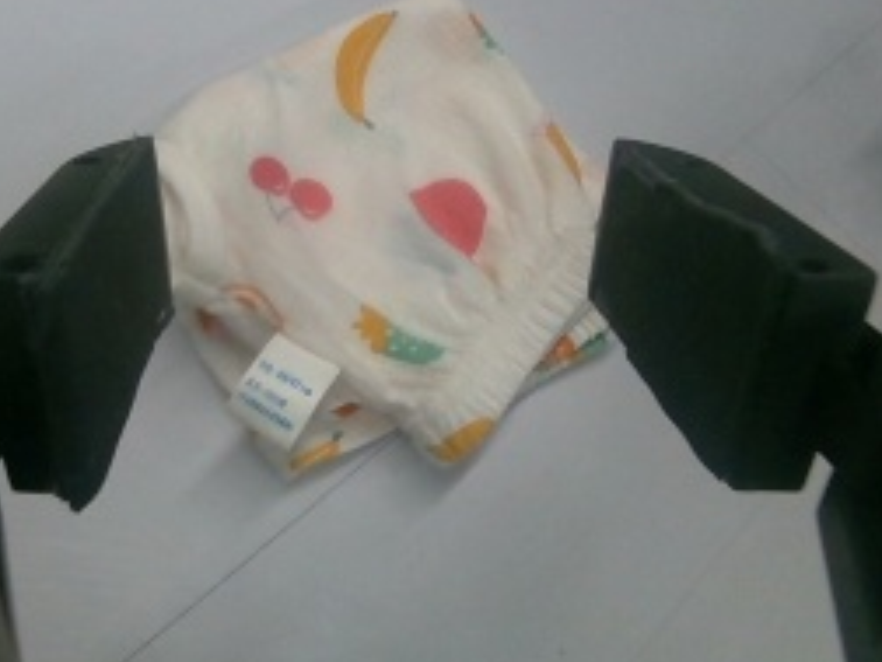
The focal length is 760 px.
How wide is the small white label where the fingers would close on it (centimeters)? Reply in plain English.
1.9 cm, roughly.
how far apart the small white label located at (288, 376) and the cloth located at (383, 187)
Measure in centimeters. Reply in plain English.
They're about 8.8 cm apart.
